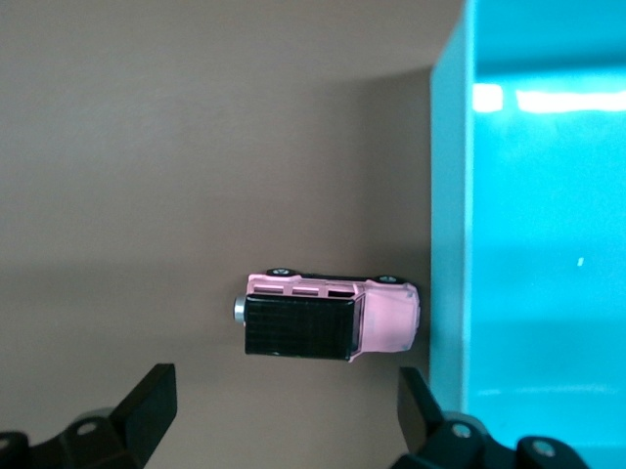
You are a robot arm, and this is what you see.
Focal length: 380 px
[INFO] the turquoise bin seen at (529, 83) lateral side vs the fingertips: right
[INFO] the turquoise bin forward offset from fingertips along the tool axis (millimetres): 94
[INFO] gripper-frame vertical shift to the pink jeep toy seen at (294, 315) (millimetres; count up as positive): 6
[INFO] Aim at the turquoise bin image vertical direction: up
